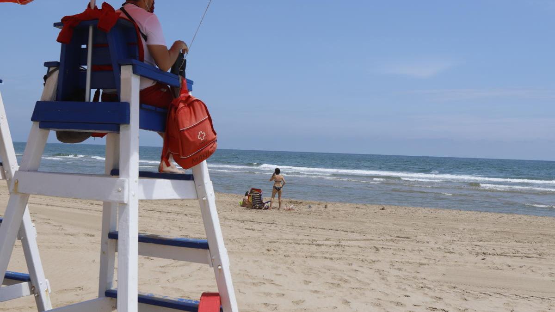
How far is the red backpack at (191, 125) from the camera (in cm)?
208.4
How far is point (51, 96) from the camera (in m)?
2.104
